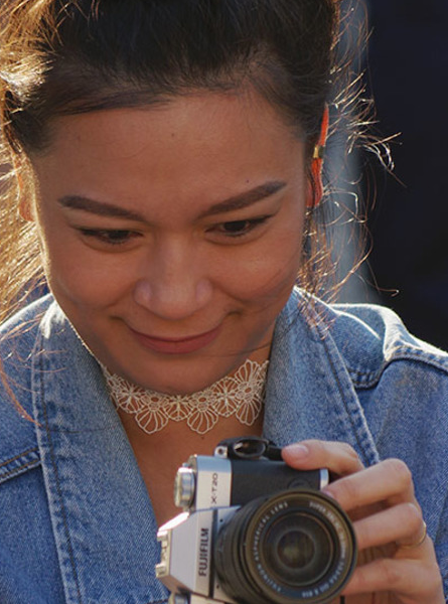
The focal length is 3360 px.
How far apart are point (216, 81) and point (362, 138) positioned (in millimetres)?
1769

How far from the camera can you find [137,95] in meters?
4.10

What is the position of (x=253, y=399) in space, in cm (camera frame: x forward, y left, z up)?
(478, -4, -14)

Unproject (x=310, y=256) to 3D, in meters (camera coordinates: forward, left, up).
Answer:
(5.09, -0.13, 0.07)

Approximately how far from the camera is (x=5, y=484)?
4439mm

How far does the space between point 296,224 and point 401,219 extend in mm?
4961

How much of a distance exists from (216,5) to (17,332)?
79 cm

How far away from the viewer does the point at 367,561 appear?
12.8 feet

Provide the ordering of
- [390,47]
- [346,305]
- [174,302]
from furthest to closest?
[390,47], [346,305], [174,302]

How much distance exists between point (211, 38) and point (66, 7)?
207mm

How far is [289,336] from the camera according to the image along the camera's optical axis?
15.8ft

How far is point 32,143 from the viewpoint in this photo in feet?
14.2

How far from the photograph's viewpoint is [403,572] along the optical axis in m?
3.71

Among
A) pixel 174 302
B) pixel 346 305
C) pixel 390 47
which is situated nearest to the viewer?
pixel 174 302

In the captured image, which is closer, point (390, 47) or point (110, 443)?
point (110, 443)

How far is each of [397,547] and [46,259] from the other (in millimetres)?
771

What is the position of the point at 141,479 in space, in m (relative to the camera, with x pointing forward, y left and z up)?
(4.56, 0.11, -0.24)

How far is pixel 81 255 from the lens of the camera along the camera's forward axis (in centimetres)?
419

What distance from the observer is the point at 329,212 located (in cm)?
561

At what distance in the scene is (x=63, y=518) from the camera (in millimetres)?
4430

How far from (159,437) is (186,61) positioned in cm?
74

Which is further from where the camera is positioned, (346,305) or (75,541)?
(346,305)
